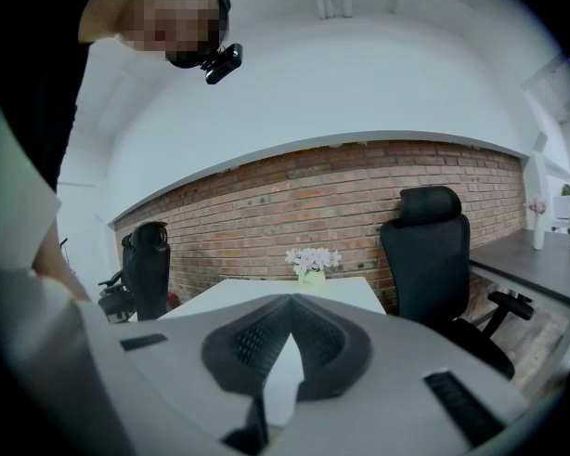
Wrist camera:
### Can you tell how much farther the camera is from pixel (x=402, y=256) than from pixel (x=268, y=352), in inches?
17.0 in

### Tell me the distance from the viewpoint to pixel (x=253, y=171). (Unit: inches)
31.4 in

### Quick sanity check: pixel (x=205, y=285) more than 19 in out from the camera? Yes or no?
yes

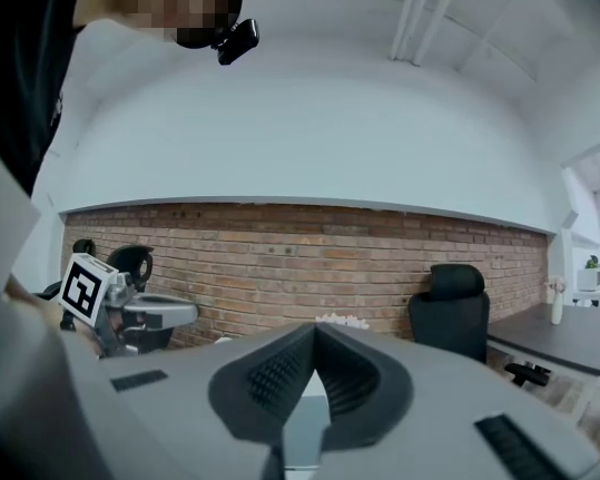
### Tell me the distance from the viewpoint to pixel (x=289, y=177). (Unit: inches)
28.9 in

### Quick sanity check: pixel (x=416, y=311) more than 60 in out from the camera? Yes or no?
no

